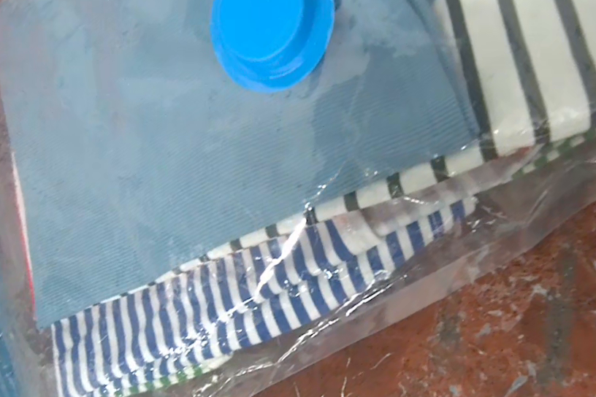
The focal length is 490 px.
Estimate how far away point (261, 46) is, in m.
0.189
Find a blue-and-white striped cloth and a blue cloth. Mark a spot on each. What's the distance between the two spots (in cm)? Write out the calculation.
Blue-and-white striped cloth: at (256, 293), depth: about 22.1 cm
Blue cloth: at (163, 160), depth: about 22.4 cm
Gap in the image plane: about 7.1 cm
Depth gap = 22.4 - 22.1 = 0.3 cm
Straight-line distance = sqrt(gap in the image plane^2 + depth gap^2) = sqrt(7.1^2 + 0.3^2) = 7.1 cm
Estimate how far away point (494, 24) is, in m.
0.181
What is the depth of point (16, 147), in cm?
27.0
